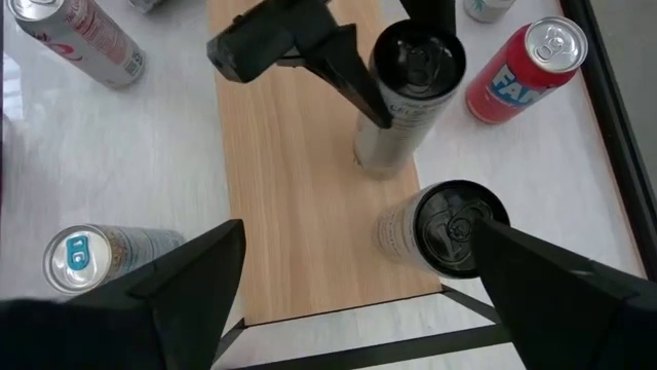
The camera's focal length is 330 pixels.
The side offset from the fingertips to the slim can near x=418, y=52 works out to 42 mm to the right.
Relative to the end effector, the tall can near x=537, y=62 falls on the right.
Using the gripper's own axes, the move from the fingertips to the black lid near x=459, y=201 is 63 mm to the right, 20 mm down and 78 mm forward.
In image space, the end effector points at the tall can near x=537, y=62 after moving up.
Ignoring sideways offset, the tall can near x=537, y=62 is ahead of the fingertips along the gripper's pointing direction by 212 mm.
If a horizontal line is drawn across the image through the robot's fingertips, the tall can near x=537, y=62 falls above it.
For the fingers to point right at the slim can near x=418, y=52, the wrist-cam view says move up.
